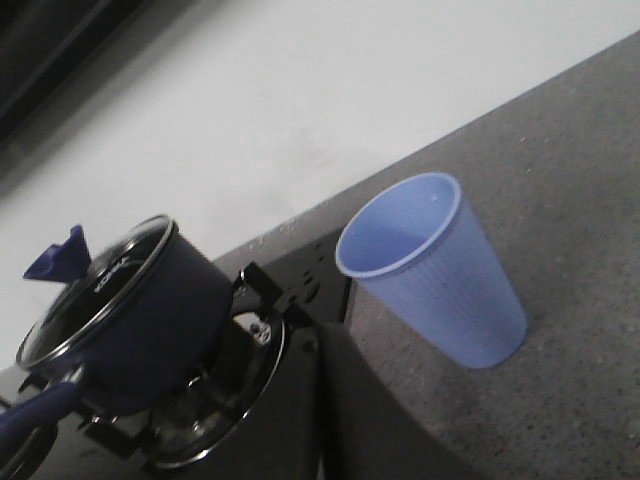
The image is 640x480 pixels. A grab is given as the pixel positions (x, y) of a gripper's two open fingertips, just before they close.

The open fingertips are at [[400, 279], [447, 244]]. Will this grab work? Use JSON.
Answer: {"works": false, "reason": "misses"}

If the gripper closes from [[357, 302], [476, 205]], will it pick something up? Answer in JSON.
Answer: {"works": true}

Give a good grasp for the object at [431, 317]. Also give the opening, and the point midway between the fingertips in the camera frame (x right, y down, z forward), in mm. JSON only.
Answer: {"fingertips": [[358, 301], [485, 210]], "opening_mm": 90, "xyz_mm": [56, 16, 285]}

